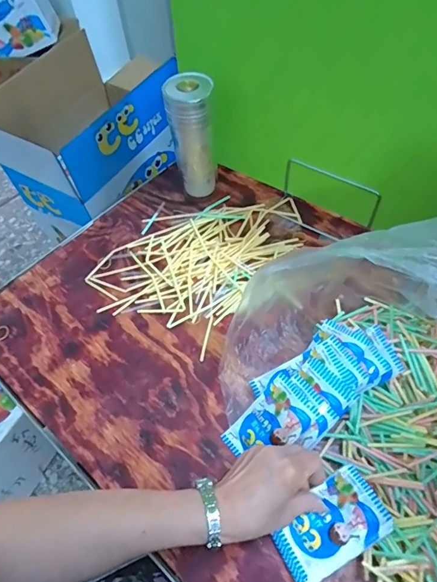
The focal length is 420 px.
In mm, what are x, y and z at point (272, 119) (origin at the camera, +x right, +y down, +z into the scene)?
(109, -345, 840)

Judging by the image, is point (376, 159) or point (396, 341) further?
point (376, 159)

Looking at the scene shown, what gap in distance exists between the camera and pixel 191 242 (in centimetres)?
62.9

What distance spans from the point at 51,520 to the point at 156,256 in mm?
382

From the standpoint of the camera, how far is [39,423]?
513 millimetres

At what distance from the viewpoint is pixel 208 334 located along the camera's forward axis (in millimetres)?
557

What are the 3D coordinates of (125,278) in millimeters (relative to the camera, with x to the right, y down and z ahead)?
(-139, -19, 619)

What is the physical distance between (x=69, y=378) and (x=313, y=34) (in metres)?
0.710

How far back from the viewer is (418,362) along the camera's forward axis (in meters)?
0.466

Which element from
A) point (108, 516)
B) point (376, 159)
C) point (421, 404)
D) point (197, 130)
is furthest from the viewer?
point (376, 159)

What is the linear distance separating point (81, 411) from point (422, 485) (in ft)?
1.280

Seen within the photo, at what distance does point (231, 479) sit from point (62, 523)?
0.492ft

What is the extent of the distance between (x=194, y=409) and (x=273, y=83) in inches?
24.35

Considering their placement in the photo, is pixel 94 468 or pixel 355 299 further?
pixel 355 299

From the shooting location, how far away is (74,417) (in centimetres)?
51.1

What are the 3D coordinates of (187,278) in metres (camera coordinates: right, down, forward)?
(-0.045, -0.019, 0.604)

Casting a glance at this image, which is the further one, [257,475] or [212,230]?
[212,230]

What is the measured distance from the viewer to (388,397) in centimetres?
46.7

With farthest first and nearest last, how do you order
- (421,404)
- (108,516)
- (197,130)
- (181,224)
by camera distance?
(181,224) → (197,130) → (421,404) → (108,516)

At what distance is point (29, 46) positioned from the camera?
1510 mm

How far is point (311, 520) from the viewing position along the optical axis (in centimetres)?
41.9

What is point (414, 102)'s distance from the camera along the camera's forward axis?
0.901 m

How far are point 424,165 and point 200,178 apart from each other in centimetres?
62.2
